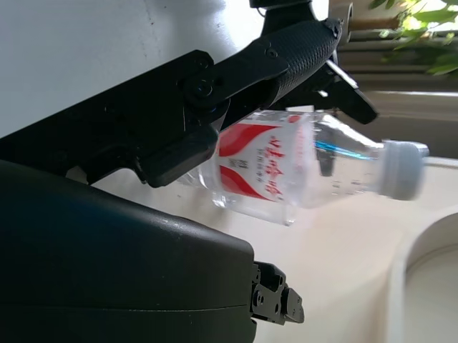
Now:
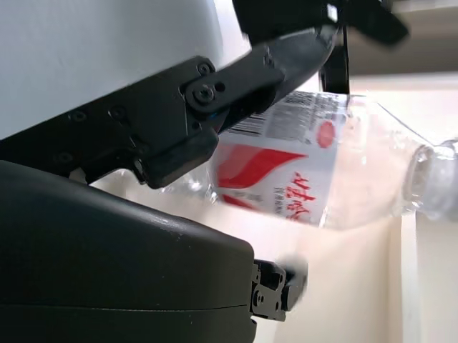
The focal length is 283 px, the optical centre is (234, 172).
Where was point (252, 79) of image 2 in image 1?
moved
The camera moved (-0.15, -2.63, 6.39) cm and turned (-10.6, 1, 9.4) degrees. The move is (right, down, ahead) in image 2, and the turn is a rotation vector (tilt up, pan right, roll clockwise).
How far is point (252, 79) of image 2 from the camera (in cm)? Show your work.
In image 1: it moved, so can't triangulate
Depth ≈ 8.7 cm
